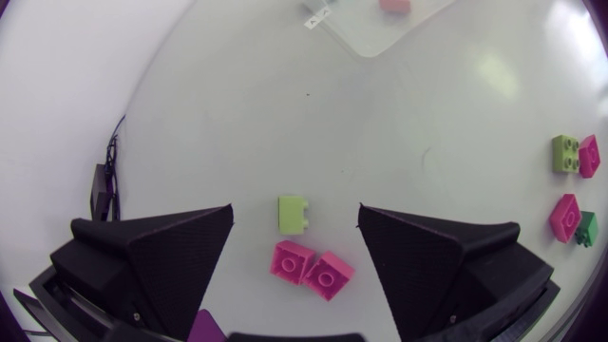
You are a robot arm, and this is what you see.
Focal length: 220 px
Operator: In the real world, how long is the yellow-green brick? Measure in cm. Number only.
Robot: 3.1
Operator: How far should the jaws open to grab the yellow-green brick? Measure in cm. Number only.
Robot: 1.9
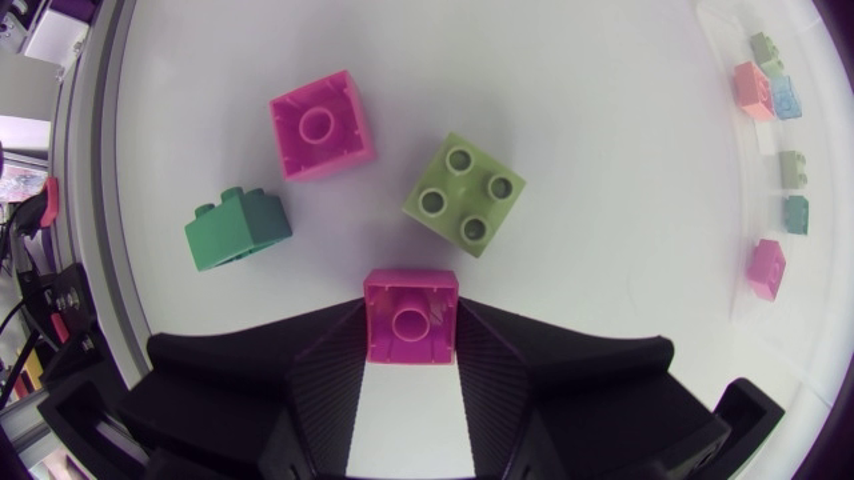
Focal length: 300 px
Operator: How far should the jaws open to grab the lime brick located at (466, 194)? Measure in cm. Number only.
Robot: 3.1
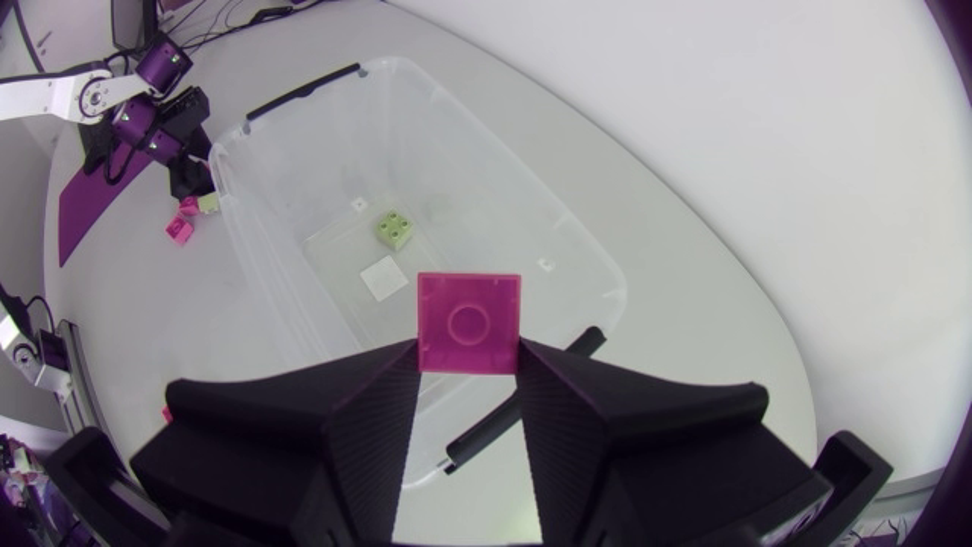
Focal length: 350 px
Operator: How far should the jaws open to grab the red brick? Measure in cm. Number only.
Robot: 3.0
